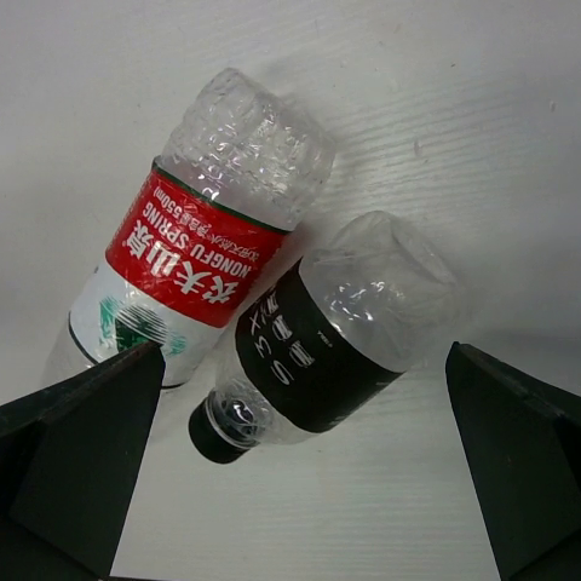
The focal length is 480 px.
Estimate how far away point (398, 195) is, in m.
0.210
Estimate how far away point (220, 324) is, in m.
0.208
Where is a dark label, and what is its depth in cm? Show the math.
Location: (299, 362)
Endpoints: (256, 301), (354, 410)
Size in the image = √((354 - 256)² + (410 - 301)²) = 147 px
Real size ≈ 5.7 cm
Distance from the camera = focal length × real size / size in the image = 480 × 5.7 / 147 = 18.6 cm
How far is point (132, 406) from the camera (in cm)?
12.6
